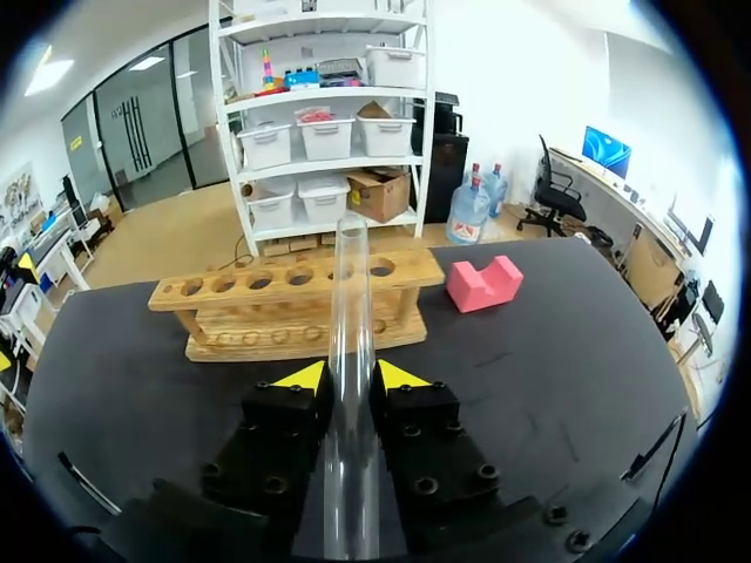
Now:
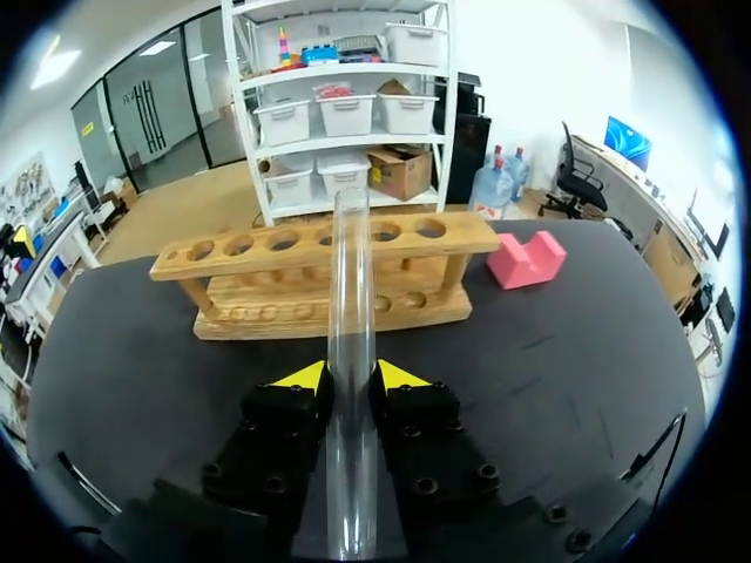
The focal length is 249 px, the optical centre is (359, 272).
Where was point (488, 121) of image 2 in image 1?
[466, 140]
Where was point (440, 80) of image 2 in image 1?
[419, 101]
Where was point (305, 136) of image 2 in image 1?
[287, 160]
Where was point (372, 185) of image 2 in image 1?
[352, 208]
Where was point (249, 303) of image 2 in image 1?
[233, 330]
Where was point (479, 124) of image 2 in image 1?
[457, 143]
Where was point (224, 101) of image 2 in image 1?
[209, 121]
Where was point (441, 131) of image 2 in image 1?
[419, 153]
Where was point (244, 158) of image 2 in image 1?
[227, 180]
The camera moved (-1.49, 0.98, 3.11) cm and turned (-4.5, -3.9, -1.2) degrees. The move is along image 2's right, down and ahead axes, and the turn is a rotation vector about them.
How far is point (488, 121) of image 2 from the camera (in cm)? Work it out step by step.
In image 1: (466, 140)
Lens distortion: too large to triangulate
Depth ~ 126.1 cm
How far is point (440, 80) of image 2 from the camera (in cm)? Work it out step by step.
In image 1: (419, 101)
Lens distortion: too large to triangulate
Depth ~ 128.1 cm
